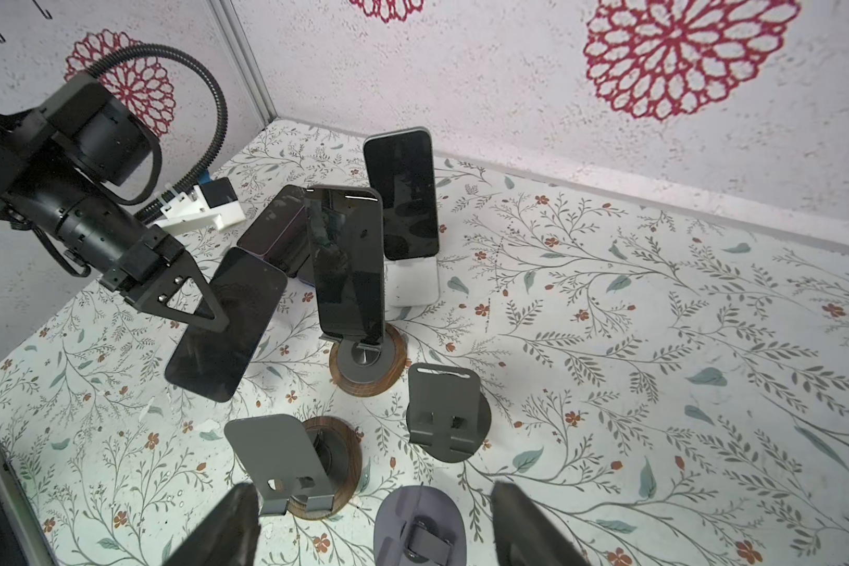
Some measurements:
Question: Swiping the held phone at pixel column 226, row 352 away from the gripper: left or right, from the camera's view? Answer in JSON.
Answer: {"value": "left"}

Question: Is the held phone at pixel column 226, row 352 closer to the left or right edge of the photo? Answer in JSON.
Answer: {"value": "left"}

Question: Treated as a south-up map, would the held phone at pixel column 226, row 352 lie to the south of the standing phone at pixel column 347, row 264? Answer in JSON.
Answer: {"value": "no"}

